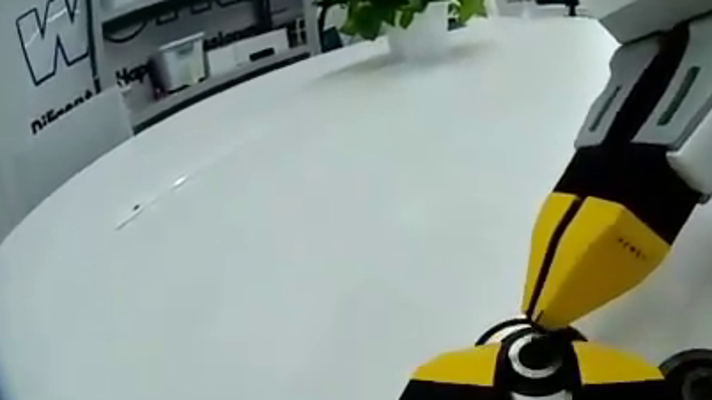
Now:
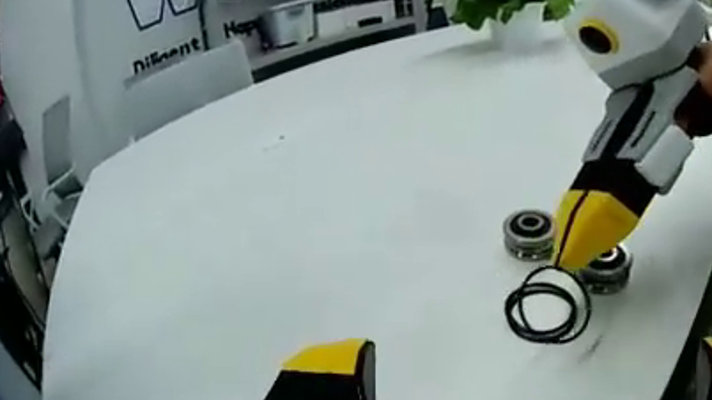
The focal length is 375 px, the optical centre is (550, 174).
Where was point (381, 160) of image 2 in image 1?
[249, 233]
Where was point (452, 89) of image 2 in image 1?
[346, 112]
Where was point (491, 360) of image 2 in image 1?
out of view
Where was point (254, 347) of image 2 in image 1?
out of view
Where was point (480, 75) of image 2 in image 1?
[381, 91]
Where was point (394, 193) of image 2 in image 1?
[266, 299]
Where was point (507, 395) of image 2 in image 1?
out of view
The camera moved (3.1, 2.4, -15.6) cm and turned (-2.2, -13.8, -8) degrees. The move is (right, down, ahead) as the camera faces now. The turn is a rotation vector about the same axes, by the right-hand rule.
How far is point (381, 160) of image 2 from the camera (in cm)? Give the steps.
Same point in image 1: (249, 233)
Lens distortion: too large to triangulate
Estimated depth ≈ 40.7 cm
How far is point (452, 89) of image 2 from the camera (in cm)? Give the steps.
Same point in image 1: (346, 112)
Lens distortion: too large to triangulate
Estimated depth ≈ 64.2 cm
